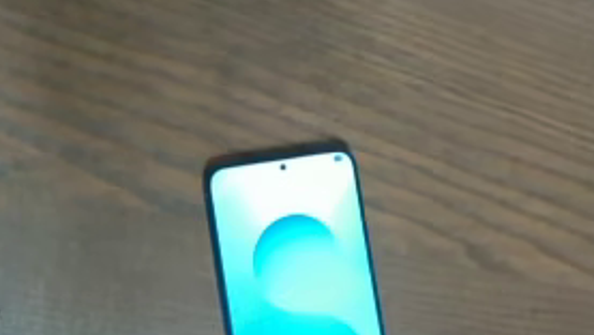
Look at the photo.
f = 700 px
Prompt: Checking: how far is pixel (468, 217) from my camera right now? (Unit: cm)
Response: 37.3

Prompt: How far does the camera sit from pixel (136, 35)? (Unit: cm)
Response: 31.9

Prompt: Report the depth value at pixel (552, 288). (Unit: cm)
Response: 38.8

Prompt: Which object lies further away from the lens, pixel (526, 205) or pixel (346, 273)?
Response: pixel (526, 205)

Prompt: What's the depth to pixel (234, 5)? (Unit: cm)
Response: 33.8

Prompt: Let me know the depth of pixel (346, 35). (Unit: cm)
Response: 35.7

